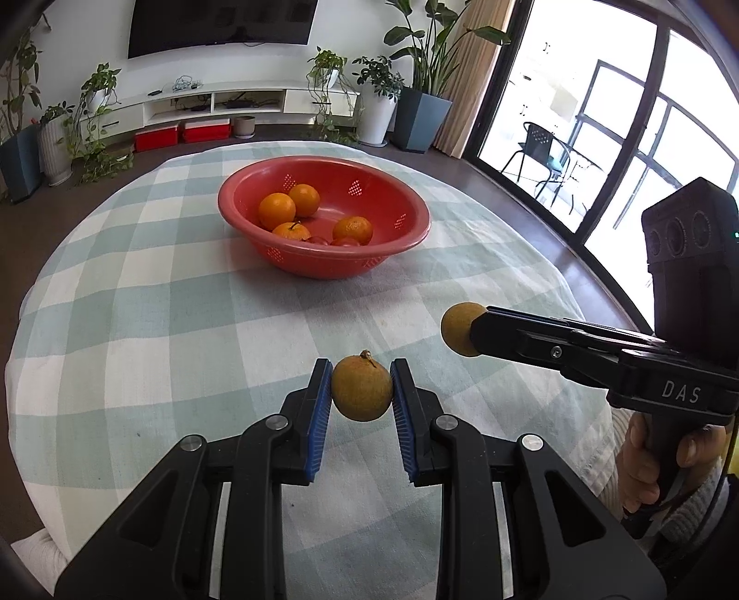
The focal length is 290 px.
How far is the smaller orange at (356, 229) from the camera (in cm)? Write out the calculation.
True size ≈ 3.7 cm
Edges: (335, 225), (373, 233)
Size in the image = √((373 - 335)² + (233 - 225)²) = 39 px
Depth = focal length × true size / size in the image = 290 × 3.7 / 39 = 27.5 cm
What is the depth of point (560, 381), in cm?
22.6
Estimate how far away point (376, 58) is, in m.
1.59
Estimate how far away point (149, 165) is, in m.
1.26
